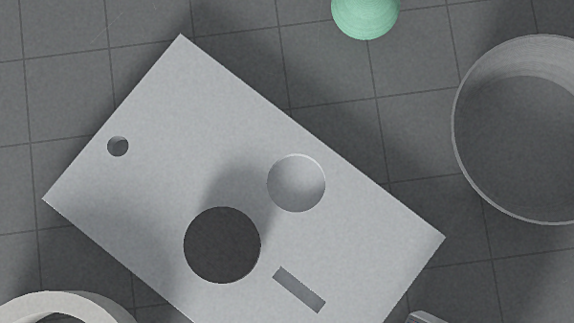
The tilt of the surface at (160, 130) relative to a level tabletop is 0 deg.
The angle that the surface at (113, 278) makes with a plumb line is 90 deg.
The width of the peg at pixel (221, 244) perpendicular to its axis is 4 centimetres.
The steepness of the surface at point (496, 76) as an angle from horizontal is 67 deg.
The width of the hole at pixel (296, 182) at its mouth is 4 centimetres.
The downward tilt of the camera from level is 81 deg.
